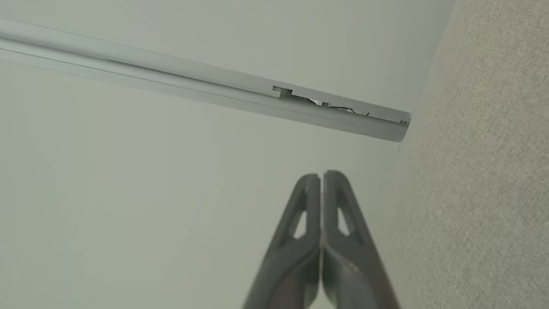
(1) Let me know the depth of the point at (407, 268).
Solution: 12.5 inches
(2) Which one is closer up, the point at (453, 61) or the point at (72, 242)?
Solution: the point at (453, 61)
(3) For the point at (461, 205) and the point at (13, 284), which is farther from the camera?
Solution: the point at (13, 284)
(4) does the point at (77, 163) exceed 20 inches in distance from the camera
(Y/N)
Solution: Y
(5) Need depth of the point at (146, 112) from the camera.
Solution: 29.5 inches
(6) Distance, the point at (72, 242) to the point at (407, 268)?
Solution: 30.4 inches
